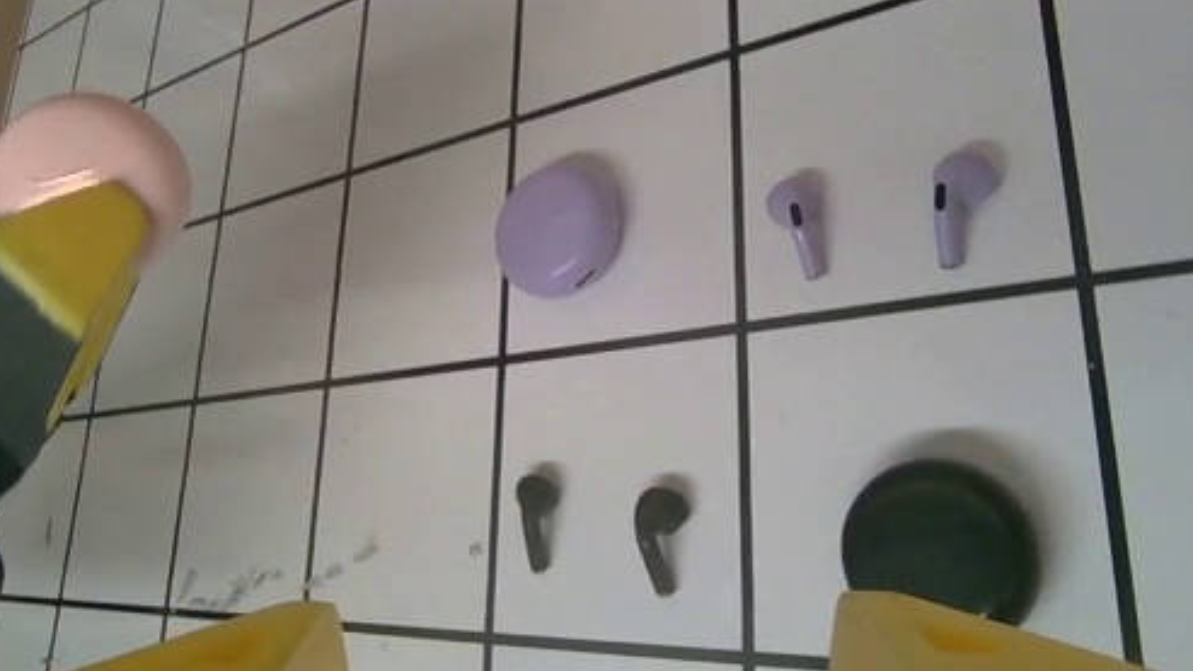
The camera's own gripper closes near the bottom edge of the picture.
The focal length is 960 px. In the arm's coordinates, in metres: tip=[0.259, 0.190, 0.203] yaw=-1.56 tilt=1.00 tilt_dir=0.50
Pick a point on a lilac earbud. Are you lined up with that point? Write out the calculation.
Lilac earbud: at (966, 175)
Where the gripper would land if lowered vertically: (1040, 649)
Offset right in the image ≈ 0.005 m (as if seen from straight overhead; perspective puts the point's pixel left of the landing spot)
Offset up in the image ≈ 0.126 m
Image right, in the arm's axes = (cos(yaw), sin(yaw)) = (cos(-1.56), sin(-1.56)) = (0.011, -1.000)
Image up, in the arm's axes = (-sin(yaw), cos(yaw)) = (1.000, 0.011)
Move = offset right × image right + offset up × image up = 0.005 × (0.011, -1.000) + 0.126 × (1.000, 0.011) = (0.126, -0.004) m
New position = tip + move = (0.259, 0.190) + (0.126, -0.004) = (0.385, 0.186) m
Distance to move = √(0.126² + (-0.004)²) = 0.126 m
Lined up (within 0.02 m)? 0.126 ≥ 0.02, so no
